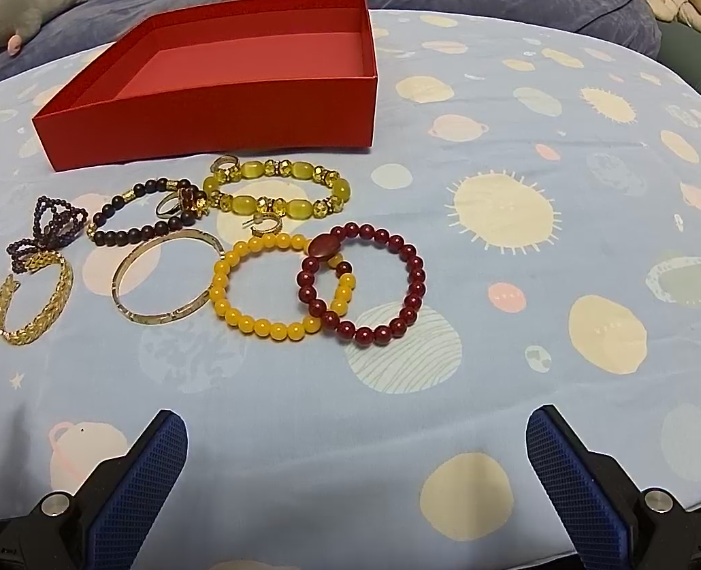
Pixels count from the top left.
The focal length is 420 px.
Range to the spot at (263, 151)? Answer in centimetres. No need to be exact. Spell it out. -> twenty-seven centimetres
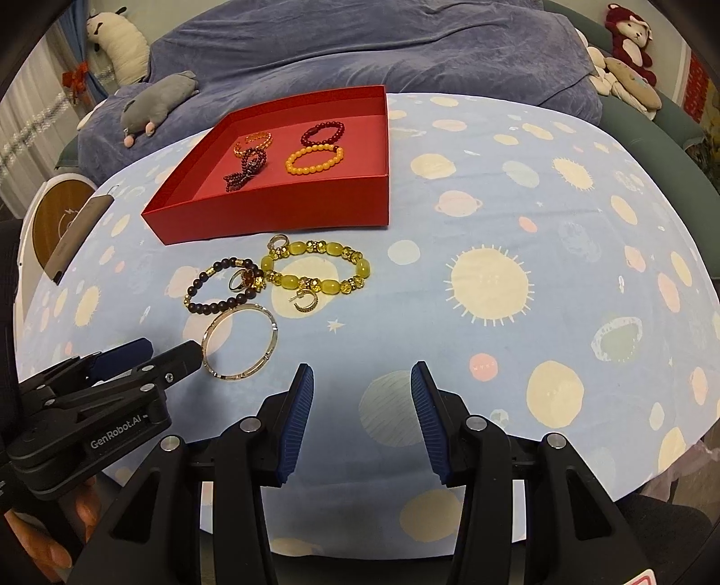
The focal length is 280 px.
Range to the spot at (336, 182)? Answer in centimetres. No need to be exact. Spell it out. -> eighteen centimetres
